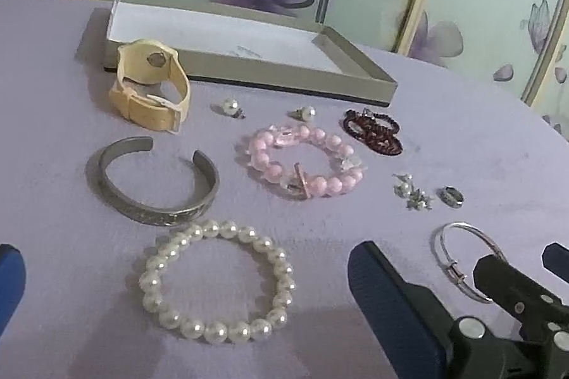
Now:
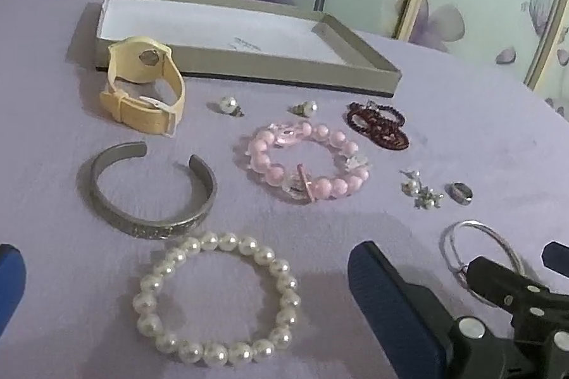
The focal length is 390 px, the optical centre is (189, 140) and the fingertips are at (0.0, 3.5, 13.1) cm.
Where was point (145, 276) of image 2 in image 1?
[150, 257]
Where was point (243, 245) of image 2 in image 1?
[243, 234]
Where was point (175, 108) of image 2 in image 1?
[181, 106]
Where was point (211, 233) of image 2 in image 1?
[213, 222]
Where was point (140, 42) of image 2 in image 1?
[148, 45]
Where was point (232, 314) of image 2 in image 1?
[232, 295]
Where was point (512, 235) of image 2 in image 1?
[501, 238]
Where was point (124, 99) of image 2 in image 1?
[132, 97]
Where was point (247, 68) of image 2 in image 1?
[249, 73]
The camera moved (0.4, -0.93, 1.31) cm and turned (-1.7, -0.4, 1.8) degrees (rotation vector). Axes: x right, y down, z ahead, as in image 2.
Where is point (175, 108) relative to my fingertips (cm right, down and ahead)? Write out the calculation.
In image 1: (181, 106)
Lens distortion: small
With the camera's turn undone = (181, 106) rotated by (1.7, 0.4, -1.8) degrees = (182, 95)
Parallax in y = 95 − 108 = -13 px
Pixels from centre = 95 − 140 = -45 px
Depth = (focal length × move down − pixels from centre × move ahead) / parallax = (390 × (-0.93) − (-45) × 1.31) / (-13) = (-362.7 − (-58.95)) / (-13) = -303.75 / (-13) = 23.4 cm
Right of the camera = (x − centre x) × depth / focal length = (175 − 189) × 23.4 / 390 = -0.8 cm
Down from the camera = (y − centre y) × depth / focal length = (108 − 140) × 23.4 / 390 = -1.9 cm
Offset = (right, down, depth) − fingertips = (-0.8, -1.9, 23.4) − (0.0, 3.5, 13.1) = (-0.8, -5.4, 10.3) cm
Is that point where the fingertips would close? no
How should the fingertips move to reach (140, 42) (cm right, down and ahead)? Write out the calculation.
In image 1: (148, 45)
Lens distortion: small
With the camera's turn undone = (148, 45) rotated by (1.7, 0.4, -1.8) degrees = (147, 34)
Parallax in y = 34 − 42 = -8 px, too small to triangulate
Depth ≈ 27.5 cm
Right of the camera ≈ -3.5 cm
Down from the camera ≈ -7.1 cm
Offset = (right, down, depth) − fingertips = (-3.5, -7.1, 27.5) − (0.0, 3.5, 13.1) = (-3.5, -10.6, 14.4) cm
Is that point where the fingertips would close? no
